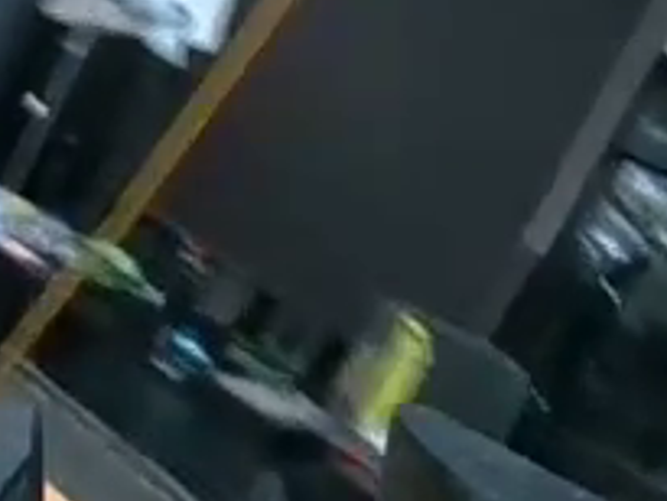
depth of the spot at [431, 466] Depth: 9 centimeters.
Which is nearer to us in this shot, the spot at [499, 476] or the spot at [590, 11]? It looks like the spot at [499, 476] is nearer.
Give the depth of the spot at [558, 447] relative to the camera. The spot at [558, 447] sits about 308 centimeters away.
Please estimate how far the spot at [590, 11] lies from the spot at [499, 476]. It's about 318 centimeters.
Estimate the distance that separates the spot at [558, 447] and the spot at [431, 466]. Around 309 centimeters.
